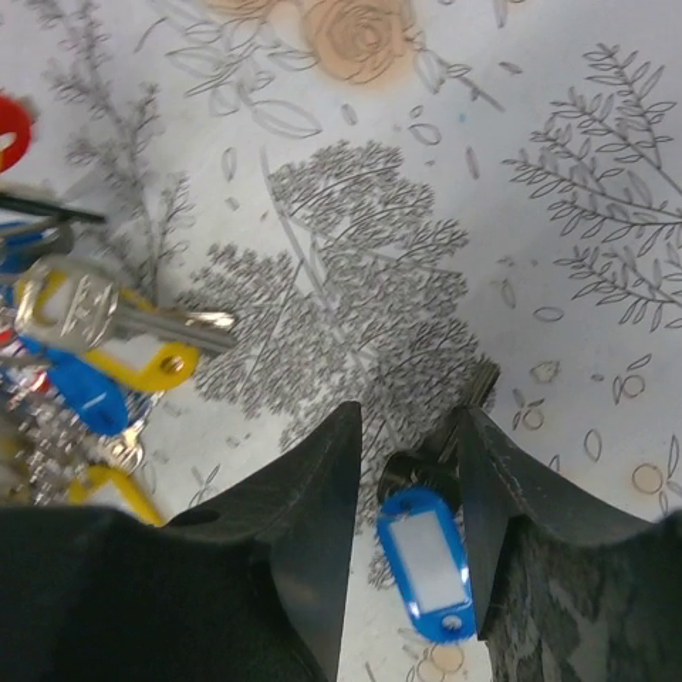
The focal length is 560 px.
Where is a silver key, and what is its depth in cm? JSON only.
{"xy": [98, 316], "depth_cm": 14.3}
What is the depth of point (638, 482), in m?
0.154
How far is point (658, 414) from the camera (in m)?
0.151
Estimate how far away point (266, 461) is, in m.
0.166
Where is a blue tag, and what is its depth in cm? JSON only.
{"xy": [417, 529], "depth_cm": 16.1}
